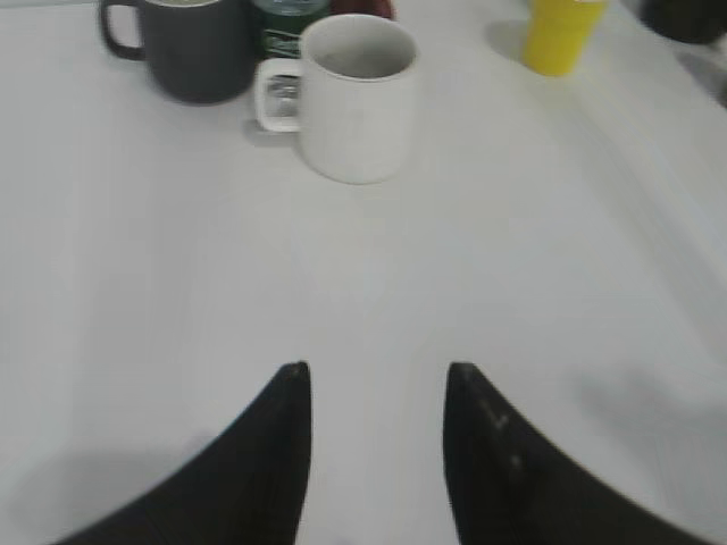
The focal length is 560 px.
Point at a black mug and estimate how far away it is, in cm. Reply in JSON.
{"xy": [195, 48], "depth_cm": 42.0}
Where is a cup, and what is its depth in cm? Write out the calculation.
Pixel: (357, 68)
Edge pixels: (254, 95), (416, 101)
Size in pixels = sqrt((416 - 254)**2 + (101 - 95)**2) = 162 px
True size ~ 11.2 cm
Depth = focal length * true size / size in pixels = 560 * 11.2 / 162 = 38.7 cm
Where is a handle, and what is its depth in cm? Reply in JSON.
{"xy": [274, 67], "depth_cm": 37.8}
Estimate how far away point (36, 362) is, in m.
0.31
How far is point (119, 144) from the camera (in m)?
0.43
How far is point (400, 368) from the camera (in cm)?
31.9
